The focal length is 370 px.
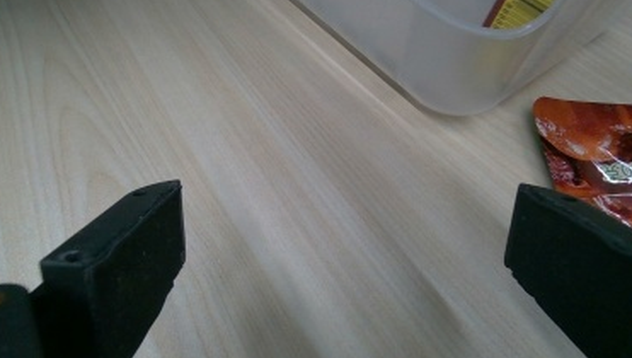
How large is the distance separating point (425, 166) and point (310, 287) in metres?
0.065

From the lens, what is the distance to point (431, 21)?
12.0cm

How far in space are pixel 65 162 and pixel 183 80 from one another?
6.1 cm

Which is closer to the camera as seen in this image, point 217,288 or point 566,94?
point 217,288

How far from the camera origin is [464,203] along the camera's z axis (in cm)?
13.9

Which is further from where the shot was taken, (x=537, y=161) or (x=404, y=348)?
(x=537, y=161)

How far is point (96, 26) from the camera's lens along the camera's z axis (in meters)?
0.195

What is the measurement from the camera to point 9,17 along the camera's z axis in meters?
0.200

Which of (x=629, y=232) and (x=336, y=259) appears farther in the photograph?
(x=336, y=259)

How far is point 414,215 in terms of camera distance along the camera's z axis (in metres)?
0.136

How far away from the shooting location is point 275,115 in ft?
0.529

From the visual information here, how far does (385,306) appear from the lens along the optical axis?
0.392 ft

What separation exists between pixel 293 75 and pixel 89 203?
4.00 inches

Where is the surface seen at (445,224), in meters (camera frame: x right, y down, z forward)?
(0.046, 0.016, 0.135)

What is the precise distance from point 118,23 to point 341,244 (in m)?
0.172

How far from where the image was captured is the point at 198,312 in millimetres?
118

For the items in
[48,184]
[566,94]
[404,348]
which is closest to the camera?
[404,348]

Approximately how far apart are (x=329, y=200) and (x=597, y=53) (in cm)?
15.8

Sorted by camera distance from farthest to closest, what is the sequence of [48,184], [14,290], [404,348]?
[48,184], [404,348], [14,290]

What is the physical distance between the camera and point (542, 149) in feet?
0.498

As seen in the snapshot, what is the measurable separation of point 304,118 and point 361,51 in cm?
4.2

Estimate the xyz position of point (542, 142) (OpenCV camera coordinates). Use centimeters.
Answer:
(9.1, -1.5, 14.9)

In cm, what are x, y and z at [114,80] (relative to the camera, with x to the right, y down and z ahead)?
(-9.6, -4.7, 17.3)
